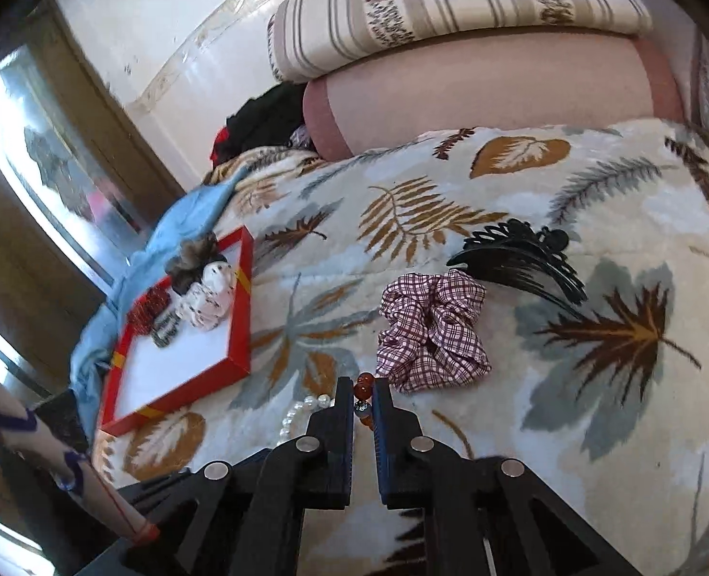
Prompt: Depth difference? the spot at pixel column 548, row 106 vs. the spot at pixel column 556, row 272.
Response: 0.180 metres.

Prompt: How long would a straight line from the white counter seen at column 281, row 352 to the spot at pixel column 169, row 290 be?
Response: I don't see a white counter.

Prompt: What is the true 3D distance from the checked scrunchie seen at column 432, row 334 to the spot at pixel column 287, row 206?
Response: 0.359 metres.

Prompt: Using depth, how far is the spot at pixel column 347, row 439 from the spot at pixel column 539, row 287?
Response: 0.178 metres.

